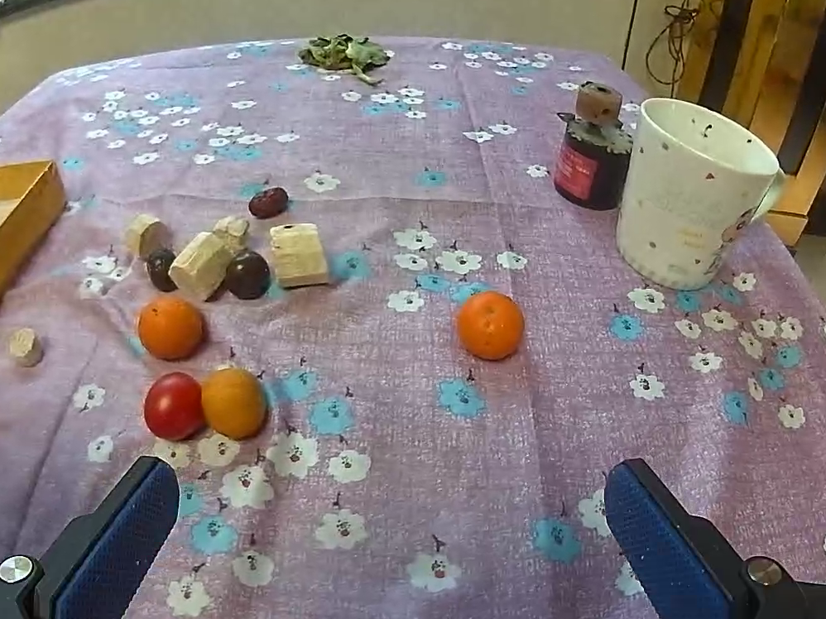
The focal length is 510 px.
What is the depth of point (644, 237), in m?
0.30
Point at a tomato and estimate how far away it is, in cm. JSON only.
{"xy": [174, 412], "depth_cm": 21.3}
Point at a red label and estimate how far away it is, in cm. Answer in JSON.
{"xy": [573, 177], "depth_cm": 35.8}
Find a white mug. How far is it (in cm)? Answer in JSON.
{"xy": [698, 177], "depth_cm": 24.1}
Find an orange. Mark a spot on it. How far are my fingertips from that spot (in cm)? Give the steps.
Where the fingertips would meet: at (392, 453), depth ≈ 12.9 cm
Orange: at (491, 323), depth ≈ 24.9 cm
Forward = object depth - fingertip depth = 24.9 - 12.9 = 12.0 cm
Right of the fingertips ≈ 5.0 cm
Down from the fingertips ≈ -3.2 cm
Distance = √(forward² + right² + down²) = √(12.0² + 5.0² + (-3.2)²) = 13.4 cm
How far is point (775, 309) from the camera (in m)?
0.28
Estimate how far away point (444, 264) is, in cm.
31.7
